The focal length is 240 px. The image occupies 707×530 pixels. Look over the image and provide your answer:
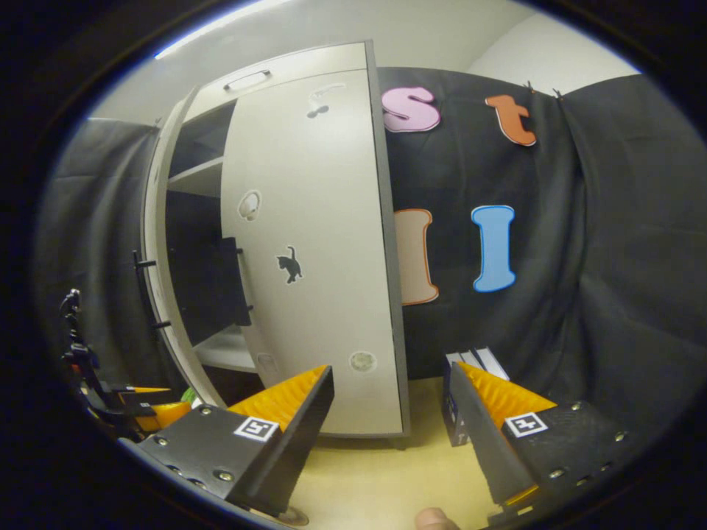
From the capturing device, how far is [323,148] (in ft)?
1.03

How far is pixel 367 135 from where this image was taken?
0.30 metres

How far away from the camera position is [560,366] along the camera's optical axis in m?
0.66

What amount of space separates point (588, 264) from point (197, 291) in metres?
1.24

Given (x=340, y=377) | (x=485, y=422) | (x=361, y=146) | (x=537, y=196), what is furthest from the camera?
(x=537, y=196)

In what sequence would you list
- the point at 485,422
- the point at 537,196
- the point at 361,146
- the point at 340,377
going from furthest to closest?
the point at 537,196 > the point at 340,377 > the point at 361,146 > the point at 485,422

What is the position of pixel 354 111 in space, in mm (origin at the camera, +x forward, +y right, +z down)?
(294, -9, -265)

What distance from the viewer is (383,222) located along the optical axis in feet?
1.02

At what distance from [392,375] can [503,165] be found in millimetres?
743

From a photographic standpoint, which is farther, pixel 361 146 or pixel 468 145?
pixel 468 145

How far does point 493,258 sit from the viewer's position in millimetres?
659

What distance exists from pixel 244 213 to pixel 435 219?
1.726ft

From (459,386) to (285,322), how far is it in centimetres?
31.3

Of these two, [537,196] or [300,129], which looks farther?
[537,196]

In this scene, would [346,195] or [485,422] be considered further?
[346,195]

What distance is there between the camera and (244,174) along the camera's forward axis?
1.137 ft

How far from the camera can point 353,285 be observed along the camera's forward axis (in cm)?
33.6

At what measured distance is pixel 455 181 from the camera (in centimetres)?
62.8

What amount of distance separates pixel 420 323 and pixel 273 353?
0.51 metres

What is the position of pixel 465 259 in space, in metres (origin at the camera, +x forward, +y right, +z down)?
(0.675, 0.345, -0.021)

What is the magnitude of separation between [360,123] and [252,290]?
1.122 ft

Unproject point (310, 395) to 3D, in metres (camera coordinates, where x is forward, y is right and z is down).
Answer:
(0.107, -0.025, 0.077)

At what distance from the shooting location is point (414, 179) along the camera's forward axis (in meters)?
0.65
